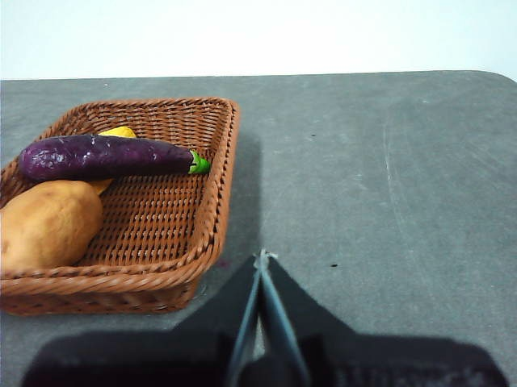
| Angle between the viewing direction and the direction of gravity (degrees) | 55 |
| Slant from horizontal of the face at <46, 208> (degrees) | 19 |
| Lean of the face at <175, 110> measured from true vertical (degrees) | 19 |
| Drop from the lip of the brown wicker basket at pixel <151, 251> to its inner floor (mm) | 52 |
